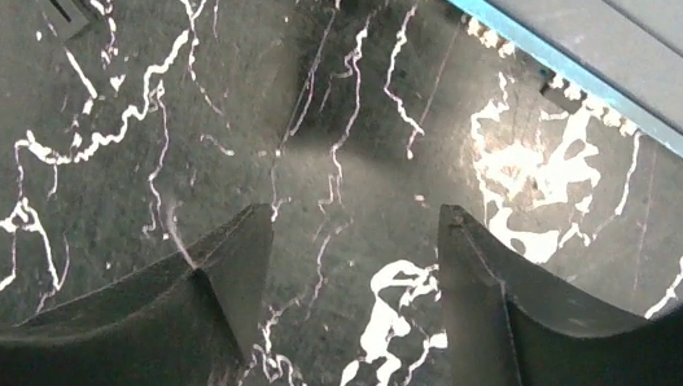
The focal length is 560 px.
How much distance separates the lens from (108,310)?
8.2 cm

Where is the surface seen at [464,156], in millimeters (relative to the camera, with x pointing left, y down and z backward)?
(-44, -13, -199)

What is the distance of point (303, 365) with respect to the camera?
25.0 centimetres

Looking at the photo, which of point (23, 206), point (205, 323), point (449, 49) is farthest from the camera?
point (23, 206)

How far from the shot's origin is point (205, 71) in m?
0.20

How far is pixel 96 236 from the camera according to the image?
0.758ft

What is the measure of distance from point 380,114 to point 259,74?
44mm

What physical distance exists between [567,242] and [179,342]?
16.9cm

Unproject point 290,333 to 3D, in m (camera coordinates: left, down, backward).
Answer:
(0.021, 0.059, -0.243)

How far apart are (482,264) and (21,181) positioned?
0.19m

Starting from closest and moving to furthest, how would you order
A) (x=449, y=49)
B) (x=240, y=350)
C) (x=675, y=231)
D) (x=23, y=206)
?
(x=240, y=350)
(x=449, y=49)
(x=675, y=231)
(x=23, y=206)

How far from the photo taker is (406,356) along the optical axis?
24.3 cm

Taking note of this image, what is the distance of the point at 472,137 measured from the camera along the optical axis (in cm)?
19.6

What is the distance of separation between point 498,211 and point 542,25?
0.09m

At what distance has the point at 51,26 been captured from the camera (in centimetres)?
19.4

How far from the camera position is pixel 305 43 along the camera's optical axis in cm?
18.8

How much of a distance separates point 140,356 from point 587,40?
123 mm

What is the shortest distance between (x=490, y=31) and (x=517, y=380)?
112mm

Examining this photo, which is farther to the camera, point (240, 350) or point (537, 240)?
point (537, 240)

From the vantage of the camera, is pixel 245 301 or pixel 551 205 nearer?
pixel 245 301

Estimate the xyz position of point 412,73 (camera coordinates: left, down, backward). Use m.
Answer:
(-0.025, -0.041, -0.188)

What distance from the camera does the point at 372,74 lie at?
0.19 meters
